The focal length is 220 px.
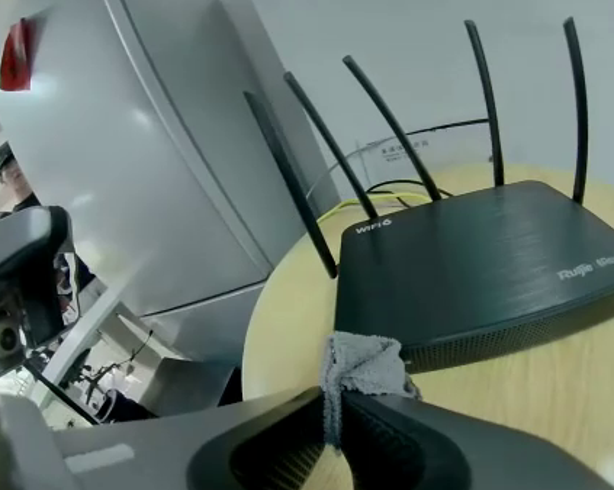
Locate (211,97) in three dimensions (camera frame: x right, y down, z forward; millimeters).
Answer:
(-203, -309, 418)

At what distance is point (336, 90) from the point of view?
0.448m

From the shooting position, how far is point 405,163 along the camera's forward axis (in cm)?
46.7

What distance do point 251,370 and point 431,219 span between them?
0.235 meters

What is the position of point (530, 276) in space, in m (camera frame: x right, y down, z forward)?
(0.143, 0.014, 0.097)

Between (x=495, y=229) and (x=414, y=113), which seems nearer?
(x=495, y=229)

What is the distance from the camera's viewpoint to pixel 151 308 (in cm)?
52.7

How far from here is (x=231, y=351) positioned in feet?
1.865

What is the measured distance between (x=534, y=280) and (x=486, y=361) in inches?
2.54

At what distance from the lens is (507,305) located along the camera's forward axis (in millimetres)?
93

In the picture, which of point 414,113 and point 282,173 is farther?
point 414,113

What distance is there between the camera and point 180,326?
54.8 centimetres

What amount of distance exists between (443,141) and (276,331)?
0.480 m

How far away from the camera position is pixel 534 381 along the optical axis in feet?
0.249

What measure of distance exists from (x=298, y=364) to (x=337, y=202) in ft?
1.945

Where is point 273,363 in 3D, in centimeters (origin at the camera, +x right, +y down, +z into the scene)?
(-3.5, 11.2, 19.2)

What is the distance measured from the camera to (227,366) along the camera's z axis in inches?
20.50

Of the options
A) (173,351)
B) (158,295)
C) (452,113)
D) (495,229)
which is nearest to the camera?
(495,229)

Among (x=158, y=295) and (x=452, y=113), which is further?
(x=158, y=295)

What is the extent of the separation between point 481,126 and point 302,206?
17.01 inches

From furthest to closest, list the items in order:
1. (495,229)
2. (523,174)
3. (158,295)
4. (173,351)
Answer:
(173,351), (158,295), (523,174), (495,229)

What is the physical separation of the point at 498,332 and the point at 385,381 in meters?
0.074

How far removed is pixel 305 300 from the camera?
9.74 inches
